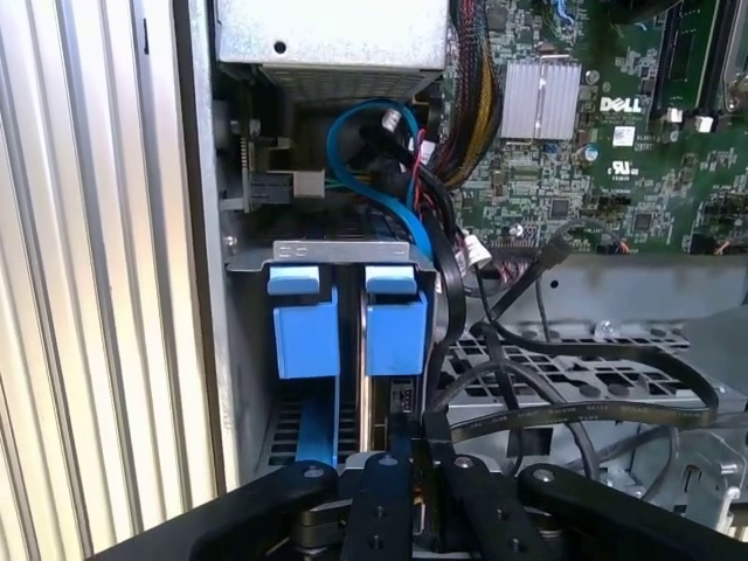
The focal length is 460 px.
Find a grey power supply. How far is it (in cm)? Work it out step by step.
Position in the image: (333, 34)
Edge pixels: (216, 51), (444, 51)
Size in the image = 444 - 216 = 228 px
Real size ≈ 6.2 cm
Distance from the camera = focal length × real size / size in the image = 460 × 6.2 / 228 = 12.5 cm
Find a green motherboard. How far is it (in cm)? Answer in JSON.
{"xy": [561, 151], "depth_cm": 28.1}
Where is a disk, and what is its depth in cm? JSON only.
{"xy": [395, 334], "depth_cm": 15.8}
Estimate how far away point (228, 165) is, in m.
0.15
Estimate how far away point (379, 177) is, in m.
0.22
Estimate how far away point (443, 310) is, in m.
0.20
